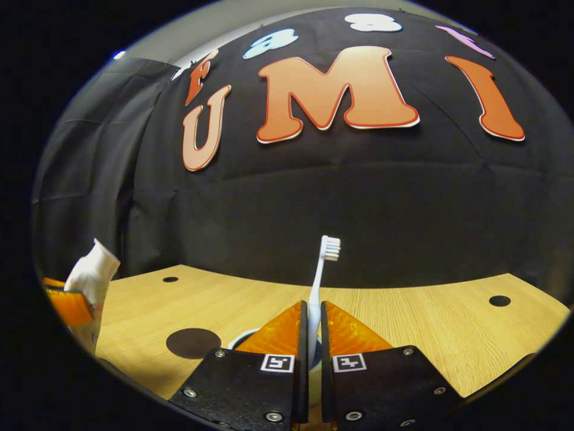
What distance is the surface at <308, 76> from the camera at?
0.336 m
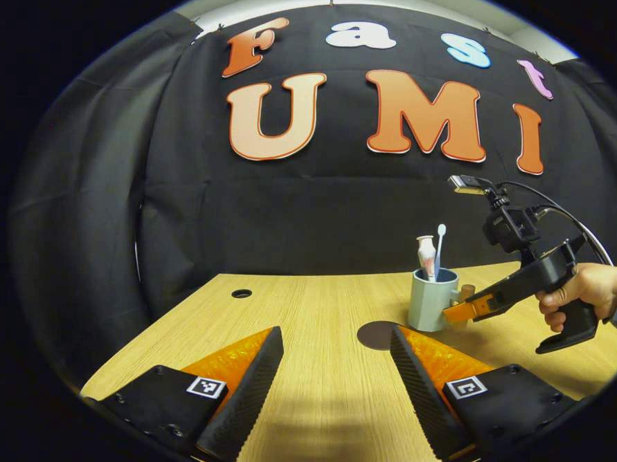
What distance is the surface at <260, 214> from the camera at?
0.674 m
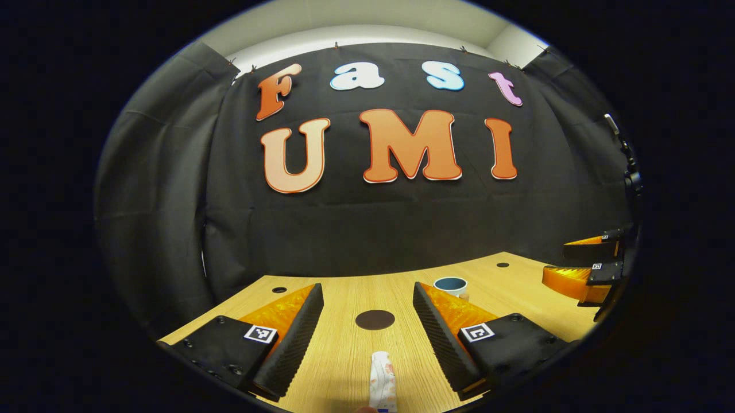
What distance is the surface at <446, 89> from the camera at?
0.624 m
